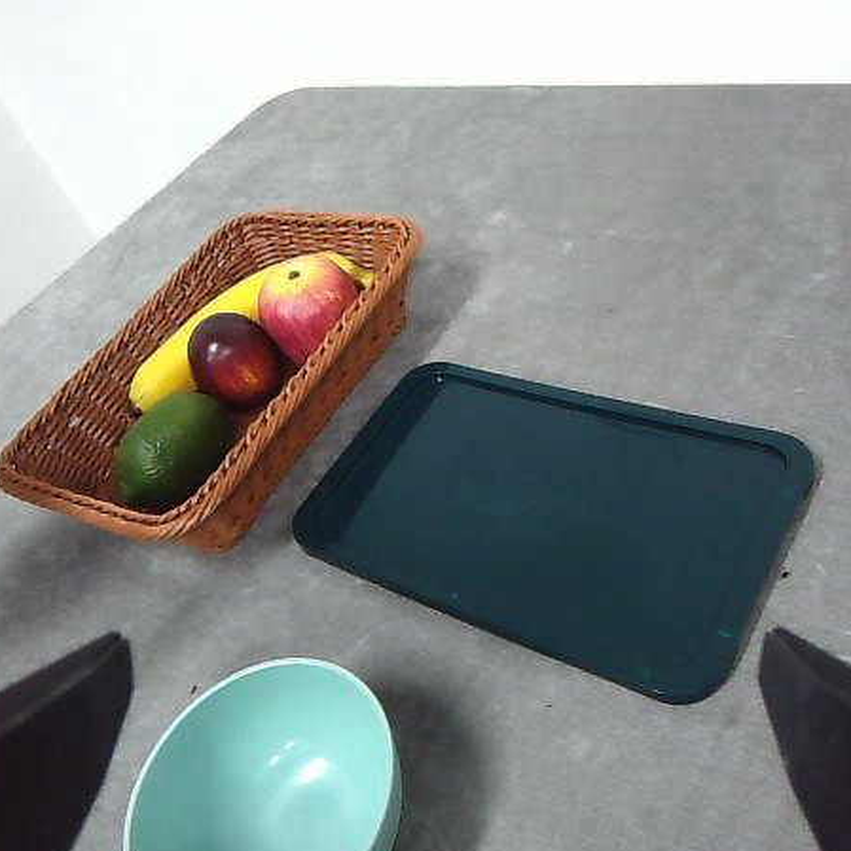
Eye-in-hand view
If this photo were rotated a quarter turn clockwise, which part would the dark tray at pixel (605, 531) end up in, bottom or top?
Bottom
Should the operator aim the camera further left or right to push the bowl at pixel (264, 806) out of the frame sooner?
Right
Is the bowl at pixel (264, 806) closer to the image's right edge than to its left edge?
No
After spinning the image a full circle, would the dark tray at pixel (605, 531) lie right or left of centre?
Right
